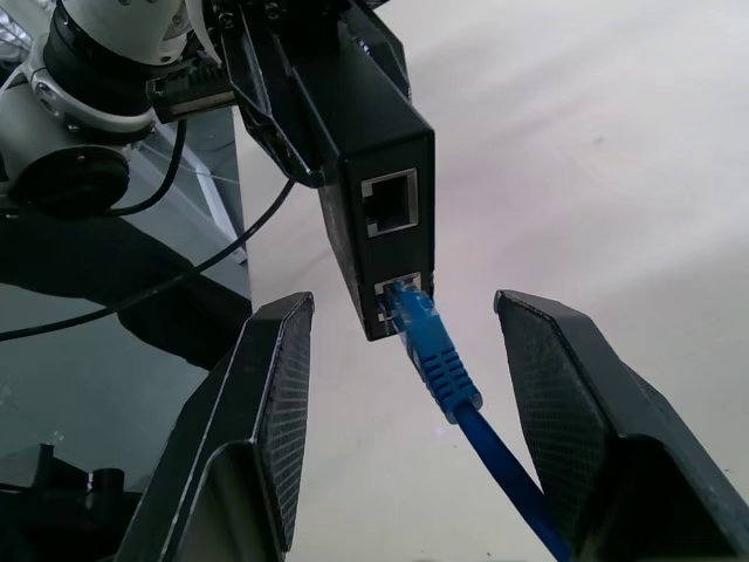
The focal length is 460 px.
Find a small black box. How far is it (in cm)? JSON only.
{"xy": [376, 200], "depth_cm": 9.6}
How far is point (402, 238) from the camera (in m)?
0.104
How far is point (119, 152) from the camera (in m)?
0.253
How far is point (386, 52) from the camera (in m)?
0.112
